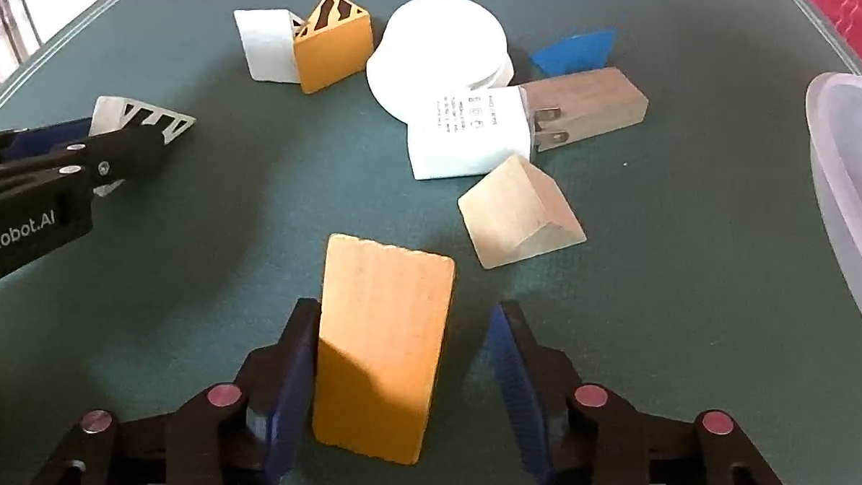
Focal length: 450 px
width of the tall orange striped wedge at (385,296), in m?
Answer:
0.028 meters
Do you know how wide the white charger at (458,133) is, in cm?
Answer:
3.1 centimeters
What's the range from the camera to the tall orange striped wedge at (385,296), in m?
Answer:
0.098 meters
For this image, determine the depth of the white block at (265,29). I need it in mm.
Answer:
189 millimeters
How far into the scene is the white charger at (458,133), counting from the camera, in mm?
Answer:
151 millimeters
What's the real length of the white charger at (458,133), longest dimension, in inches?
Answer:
1.7 inches
